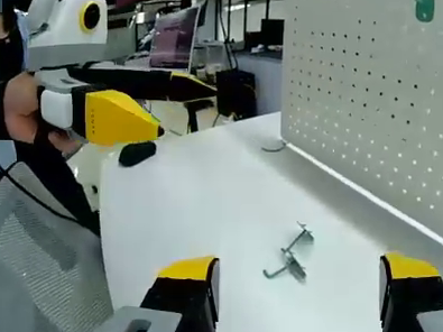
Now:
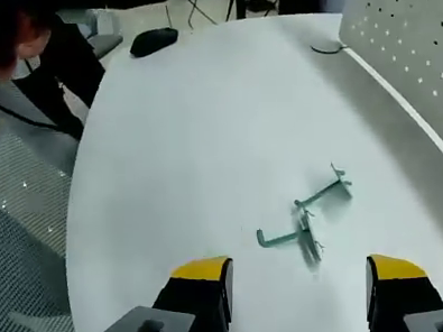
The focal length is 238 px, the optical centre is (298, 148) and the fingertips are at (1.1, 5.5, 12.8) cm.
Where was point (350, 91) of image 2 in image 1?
[298, 177]
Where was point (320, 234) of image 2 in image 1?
[301, 264]
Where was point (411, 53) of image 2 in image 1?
[334, 138]
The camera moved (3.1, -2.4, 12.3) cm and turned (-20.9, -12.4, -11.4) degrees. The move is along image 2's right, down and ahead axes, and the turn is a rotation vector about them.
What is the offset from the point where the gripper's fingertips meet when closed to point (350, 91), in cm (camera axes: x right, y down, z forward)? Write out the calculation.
Same point in image 1: (298, 177)
Lens distortion: small
Without the rotation = (298, 177) rotated by (20.9, 12.4, 11.4) degrees = (354, 94)
Parallax in x = 354 − 350 = 4 px, too small to triangulate
Depth by eye ≈ 30.0 cm
Right of the camera ≈ 6.8 cm
Down from the camera ≈ -7.5 cm
From the fingertips = (right, down, depth) − fingertips = (6.8, -7.5, 30.0) − (1.1, 5.5, 12.8) = (5.7, -13.0, 17.2) cm
Between the fingers? no
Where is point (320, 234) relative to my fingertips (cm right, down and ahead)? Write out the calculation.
Same point in image 1: (301, 264)
Lens distortion: too large to triangulate
Depth by eye ≈ 17.6 cm
Right of the camera ≈ 1.7 cm
Down from the camera ≈ 6.7 cm
From the fingertips = (right, down, depth) − fingertips = (1.7, 6.7, 17.6) − (1.1, 5.5, 12.8) = (0.6, 1.2, 4.8) cm
Between the fingers? no
